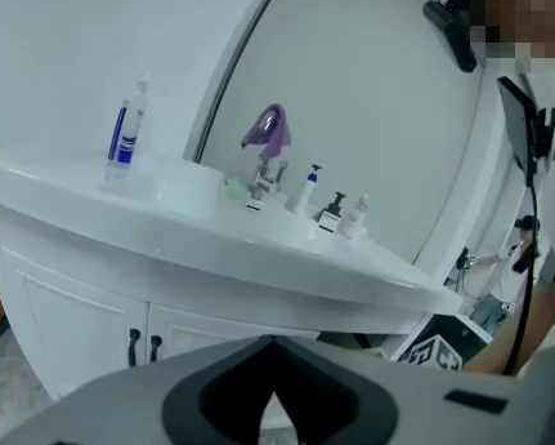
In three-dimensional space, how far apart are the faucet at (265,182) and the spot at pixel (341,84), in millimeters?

The actual distance between the faucet at (265,182) and the spot at pixel (341,84) is close to 664 mm.

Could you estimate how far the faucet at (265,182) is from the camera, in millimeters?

The camera sees the faucet at (265,182) at a depth of 594 mm.

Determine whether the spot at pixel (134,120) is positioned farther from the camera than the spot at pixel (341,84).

no

